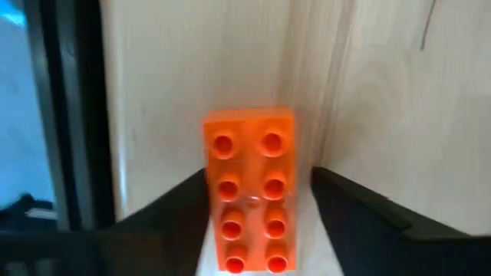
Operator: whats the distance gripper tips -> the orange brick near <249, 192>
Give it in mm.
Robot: about 26 millimetres
